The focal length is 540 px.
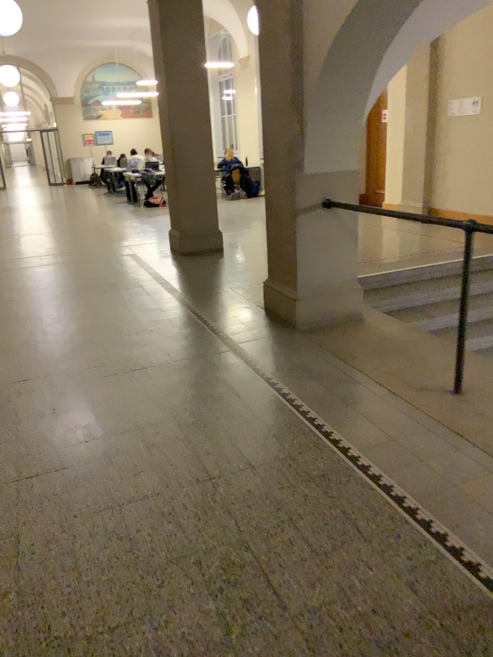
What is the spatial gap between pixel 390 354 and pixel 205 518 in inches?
75.4

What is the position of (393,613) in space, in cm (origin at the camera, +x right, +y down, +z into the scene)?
(45, 90, 167)

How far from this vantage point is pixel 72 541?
2084 millimetres

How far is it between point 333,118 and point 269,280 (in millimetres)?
1323

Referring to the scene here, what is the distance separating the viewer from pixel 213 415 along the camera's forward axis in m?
2.97

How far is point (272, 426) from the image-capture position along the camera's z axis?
9.28ft

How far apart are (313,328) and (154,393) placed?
56.0 inches

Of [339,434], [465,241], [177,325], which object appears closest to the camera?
[339,434]

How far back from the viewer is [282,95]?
3.80m

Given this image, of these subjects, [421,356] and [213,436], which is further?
[421,356]

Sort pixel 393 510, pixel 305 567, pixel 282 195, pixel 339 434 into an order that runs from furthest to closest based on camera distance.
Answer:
pixel 282 195
pixel 339 434
pixel 393 510
pixel 305 567

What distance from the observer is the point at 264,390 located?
10.6 feet

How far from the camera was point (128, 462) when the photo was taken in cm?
259

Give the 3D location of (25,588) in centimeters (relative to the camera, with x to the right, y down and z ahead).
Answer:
(-75, 92, 187)

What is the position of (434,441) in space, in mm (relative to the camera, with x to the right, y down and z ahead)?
(897, 572, 2588)

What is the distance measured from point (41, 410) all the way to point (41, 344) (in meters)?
1.17

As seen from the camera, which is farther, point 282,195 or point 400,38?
point 282,195

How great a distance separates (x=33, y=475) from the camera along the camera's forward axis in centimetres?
254

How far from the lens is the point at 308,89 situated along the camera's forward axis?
3658 millimetres

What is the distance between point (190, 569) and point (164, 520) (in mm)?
300

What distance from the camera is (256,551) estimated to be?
196 cm

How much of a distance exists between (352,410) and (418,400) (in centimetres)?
38
